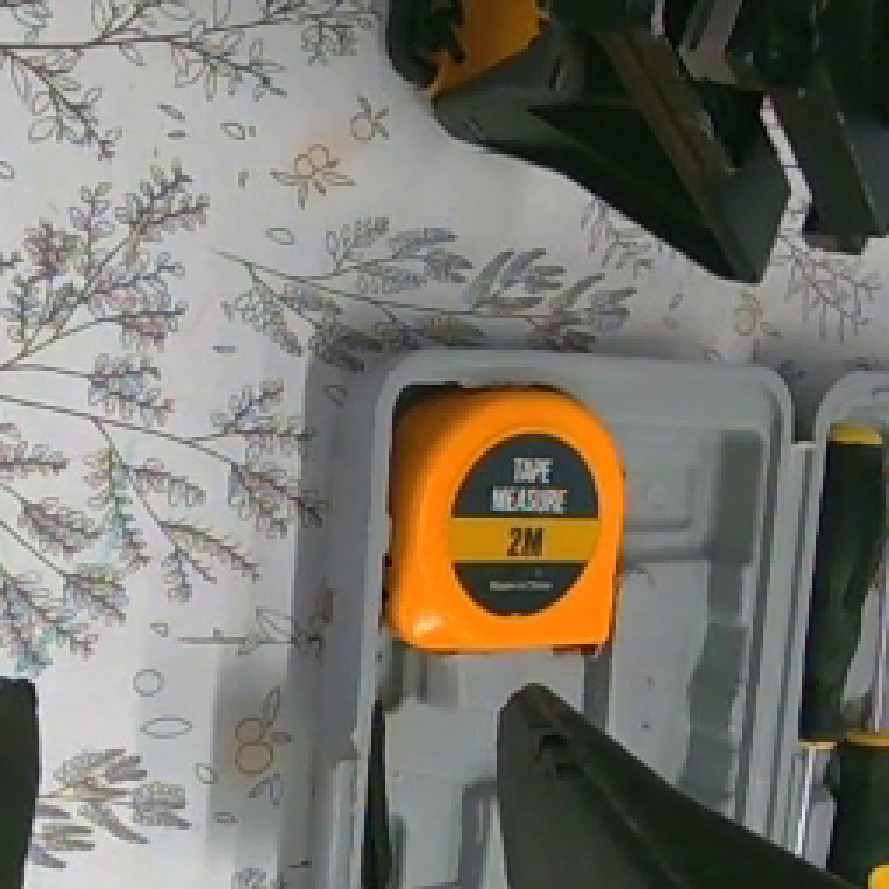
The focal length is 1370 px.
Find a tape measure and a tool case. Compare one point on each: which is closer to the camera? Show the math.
Tape measure: at (509, 484), depth: about 29.2 cm
Tool case: at (694, 677), depth: about 34.3 cm
Comparison: 29.2 < 34.3
Closer: tape measure
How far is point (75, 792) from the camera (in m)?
0.286
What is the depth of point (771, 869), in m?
0.093
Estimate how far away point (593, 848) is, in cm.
10.4
